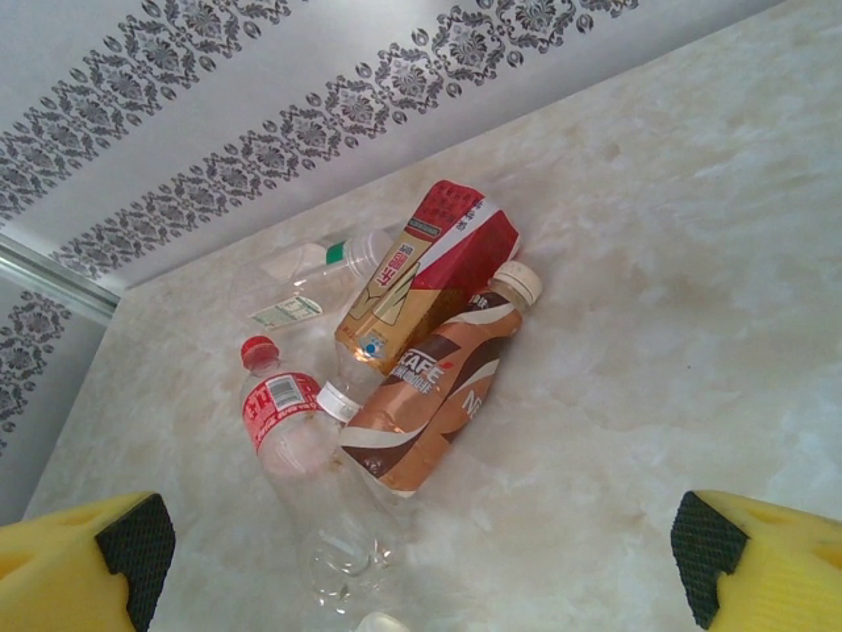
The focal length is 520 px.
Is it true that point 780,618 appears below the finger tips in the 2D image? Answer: Yes.
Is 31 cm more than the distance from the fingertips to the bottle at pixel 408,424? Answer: Yes.
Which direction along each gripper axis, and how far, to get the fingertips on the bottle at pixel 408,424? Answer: Left by 0.7 cm / down by 11.0 cm / forward by 17.4 cm.
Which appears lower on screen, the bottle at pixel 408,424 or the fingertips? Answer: The fingertips.
